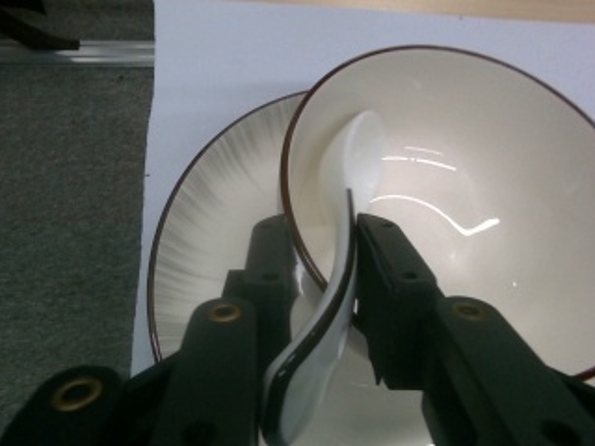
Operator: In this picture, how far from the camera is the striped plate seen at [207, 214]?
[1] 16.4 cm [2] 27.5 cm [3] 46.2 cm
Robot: 1
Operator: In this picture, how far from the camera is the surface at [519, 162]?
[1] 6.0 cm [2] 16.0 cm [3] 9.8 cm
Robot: 2
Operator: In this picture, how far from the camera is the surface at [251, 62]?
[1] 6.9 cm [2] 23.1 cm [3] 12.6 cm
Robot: 2
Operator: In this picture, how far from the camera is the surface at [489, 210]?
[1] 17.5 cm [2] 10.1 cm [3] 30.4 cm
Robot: 1
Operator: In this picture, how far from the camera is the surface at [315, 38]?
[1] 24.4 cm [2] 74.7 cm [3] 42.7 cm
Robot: 1
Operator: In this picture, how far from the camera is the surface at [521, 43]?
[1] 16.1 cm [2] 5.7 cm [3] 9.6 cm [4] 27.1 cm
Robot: 4
